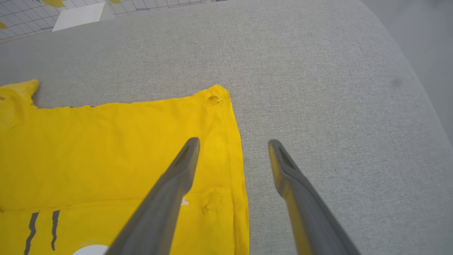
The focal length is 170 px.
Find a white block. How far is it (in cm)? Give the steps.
Pixel: (74, 17)
Endpoints: (56, 21), (109, 9)
Apparent size = sqrt((109 - 56)^2 + (21 - 9)^2) = 54 px
Actual size ≈ 23.9 cm
Depth = focal length * actual size / apparent size = 170 * 23.9 / 54 = 75.2 cm
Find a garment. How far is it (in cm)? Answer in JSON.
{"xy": [87, 155], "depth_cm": 22.5}
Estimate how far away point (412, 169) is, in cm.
20.8
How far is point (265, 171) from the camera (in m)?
0.208
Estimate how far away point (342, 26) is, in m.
0.298
